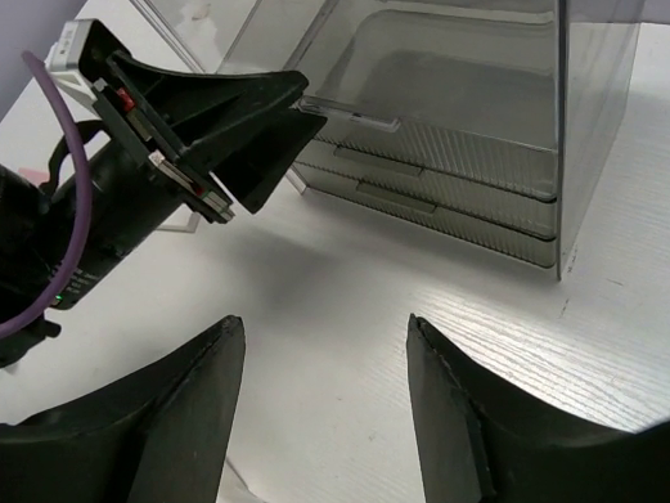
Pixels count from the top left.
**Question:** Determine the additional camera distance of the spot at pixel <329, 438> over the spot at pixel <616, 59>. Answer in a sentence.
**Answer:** Along the viewing axis, the spot at pixel <329, 438> lies beyond the spot at pixel <616, 59> by 89 millimeters.

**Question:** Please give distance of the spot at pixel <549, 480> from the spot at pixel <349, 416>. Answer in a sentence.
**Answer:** Taking depth into account, the spot at pixel <549, 480> and the spot at pixel <349, 416> are 356 millimeters apart.

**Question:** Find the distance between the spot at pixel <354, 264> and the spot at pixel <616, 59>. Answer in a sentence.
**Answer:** The actual distance between the spot at pixel <354, 264> and the spot at pixel <616, 59> is close to 244 millimeters.

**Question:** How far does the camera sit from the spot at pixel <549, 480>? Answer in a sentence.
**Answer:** The estimated depth of the spot at pixel <549, 480> from the camera is 48 millimeters.

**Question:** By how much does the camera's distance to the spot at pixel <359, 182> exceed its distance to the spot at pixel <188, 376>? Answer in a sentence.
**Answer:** Relative to the spot at pixel <188, 376>, the spot at pixel <359, 182> is further back by 317 millimeters.

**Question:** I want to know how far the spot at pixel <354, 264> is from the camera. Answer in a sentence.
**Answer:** From the viewpoint of this photo, the spot at pixel <354, 264> is 443 millimeters away.

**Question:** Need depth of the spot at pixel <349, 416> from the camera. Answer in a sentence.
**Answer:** The range from the camera to the spot at pixel <349, 416> is 387 millimeters.

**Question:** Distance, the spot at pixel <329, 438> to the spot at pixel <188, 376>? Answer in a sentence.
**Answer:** The distance of the spot at pixel <329, 438> from the spot at pixel <188, 376> is about 314 millimeters.

